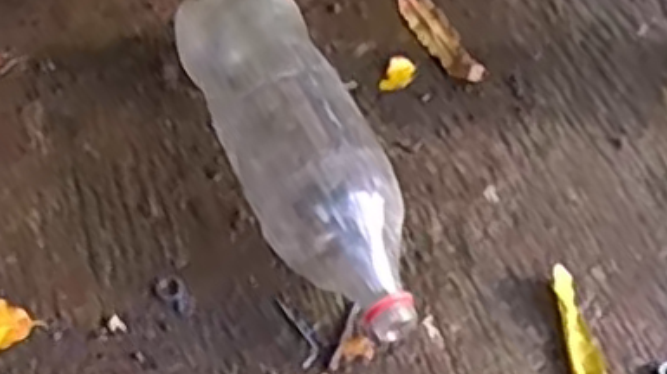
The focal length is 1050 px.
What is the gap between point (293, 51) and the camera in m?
0.737

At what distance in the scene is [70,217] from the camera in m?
0.732

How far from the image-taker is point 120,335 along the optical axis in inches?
26.50

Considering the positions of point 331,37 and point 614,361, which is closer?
point 614,361

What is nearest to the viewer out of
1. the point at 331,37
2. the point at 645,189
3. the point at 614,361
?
the point at 614,361

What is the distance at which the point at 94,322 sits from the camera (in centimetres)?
68.0

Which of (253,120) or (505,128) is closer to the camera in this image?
(253,120)

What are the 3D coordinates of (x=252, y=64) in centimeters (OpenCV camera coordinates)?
(-5.9, -8.9, 76.1)

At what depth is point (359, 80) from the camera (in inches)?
31.99

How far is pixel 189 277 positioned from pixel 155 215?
0.062 m

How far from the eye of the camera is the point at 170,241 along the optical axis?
0.729 metres

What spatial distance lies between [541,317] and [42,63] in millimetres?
413

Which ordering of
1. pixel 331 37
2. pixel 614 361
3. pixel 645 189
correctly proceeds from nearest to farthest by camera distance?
pixel 614 361 < pixel 645 189 < pixel 331 37

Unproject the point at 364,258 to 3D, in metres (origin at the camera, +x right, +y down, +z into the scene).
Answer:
(0.017, 0.042, 0.622)

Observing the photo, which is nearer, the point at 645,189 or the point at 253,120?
the point at 253,120

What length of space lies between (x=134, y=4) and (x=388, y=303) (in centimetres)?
37.7

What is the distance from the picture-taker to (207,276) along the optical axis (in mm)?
707

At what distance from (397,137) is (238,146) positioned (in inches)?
5.46

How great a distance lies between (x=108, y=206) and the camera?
0.745 meters

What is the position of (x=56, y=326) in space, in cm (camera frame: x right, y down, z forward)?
(-18.1, 9.1, 67.7)

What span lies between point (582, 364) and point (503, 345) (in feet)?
0.158

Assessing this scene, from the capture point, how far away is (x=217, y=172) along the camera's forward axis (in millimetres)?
756

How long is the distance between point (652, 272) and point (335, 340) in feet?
0.700
